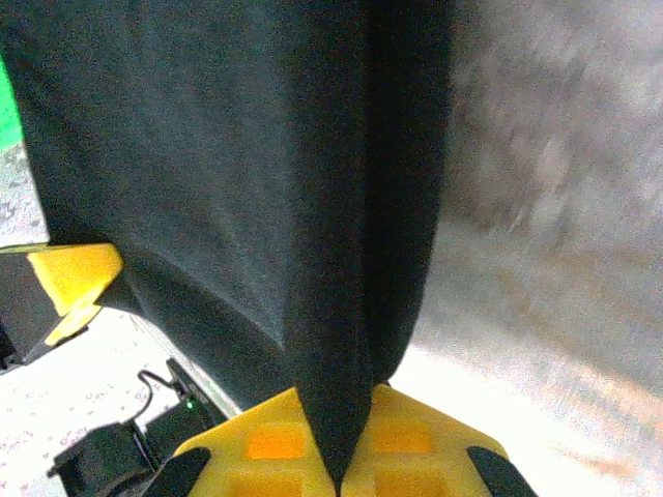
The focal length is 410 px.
farther target (the spot at pixel column 92, row 136, the spot at pixel column 645, row 228):
the spot at pixel column 92, row 136
estimated depth of the spot at pixel column 177, row 438:
0.440 m
camera-to-spot at pixel column 101, row 180 distance:
0.201 m
estimated depth of the spot at pixel column 568, row 90:
0.063 m
